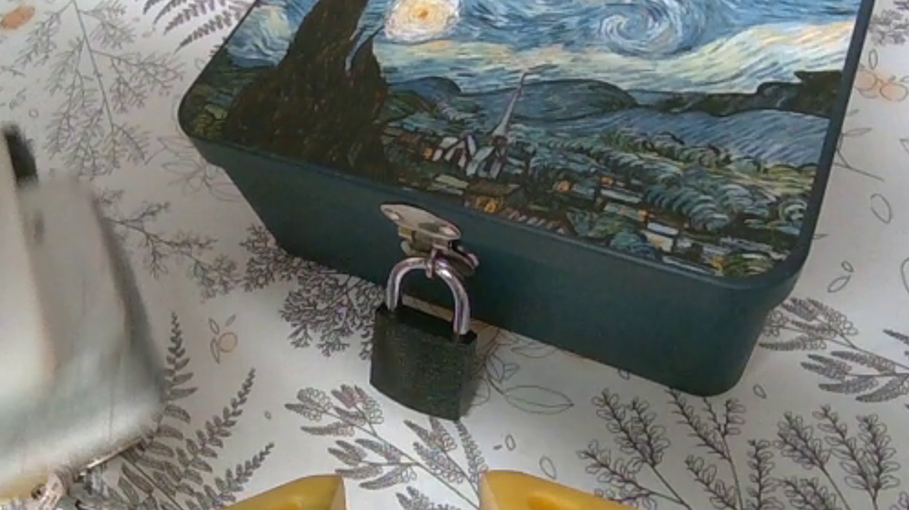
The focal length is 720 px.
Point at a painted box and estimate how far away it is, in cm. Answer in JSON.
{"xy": [582, 70], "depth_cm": 18.4}
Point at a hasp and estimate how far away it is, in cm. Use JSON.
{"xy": [425, 234], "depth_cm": 18.9}
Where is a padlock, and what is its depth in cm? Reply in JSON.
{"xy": [425, 353], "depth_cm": 20.7}
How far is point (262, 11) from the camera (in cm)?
22.8
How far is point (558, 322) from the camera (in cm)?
20.5
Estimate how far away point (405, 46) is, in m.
0.204
